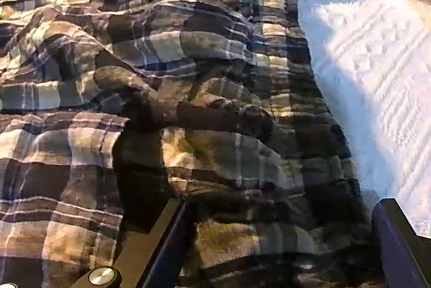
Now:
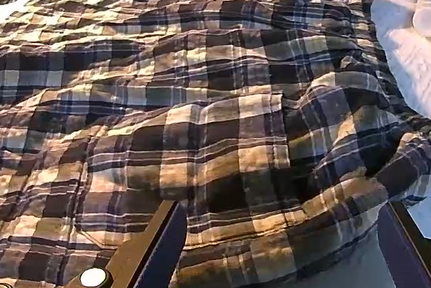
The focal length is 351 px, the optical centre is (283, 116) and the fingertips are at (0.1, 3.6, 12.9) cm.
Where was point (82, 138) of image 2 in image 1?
out of view
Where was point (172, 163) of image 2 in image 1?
out of view
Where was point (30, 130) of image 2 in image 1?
out of view
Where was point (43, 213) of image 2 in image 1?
out of view
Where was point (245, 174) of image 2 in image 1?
[47, 262]
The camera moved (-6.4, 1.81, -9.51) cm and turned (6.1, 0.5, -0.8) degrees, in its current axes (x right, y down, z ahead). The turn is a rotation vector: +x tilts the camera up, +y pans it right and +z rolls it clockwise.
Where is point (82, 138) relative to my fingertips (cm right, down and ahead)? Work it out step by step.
Match in image 1: out of view, so can't triangulate
Depth ≈ 20.9 cm
Right of the camera ≈ -13.6 cm
Down from the camera ≈ 1.5 cm
From the fingertips = (right, down, depth) - fingertips = (-13.6, 1.5, 20.9) - (0.1, 3.6, 12.9) = (-13.7, -2.1, 8.0) cm
Between the fingers? no
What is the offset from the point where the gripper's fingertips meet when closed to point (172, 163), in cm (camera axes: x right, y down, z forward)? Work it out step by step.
Match in image 1: out of view, so can't triangulate
Depth ≈ 19.1 cm
Right of the camera ≈ -6.3 cm
Down from the camera ≈ 2.7 cm
From the fingertips = (right, down, depth) - fingertips = (-6.3, 2.7, 19.1) - (0.1, 3.6, 12.9) = (-6.4, -0.9, 6.2) cm
Between the fingers? no
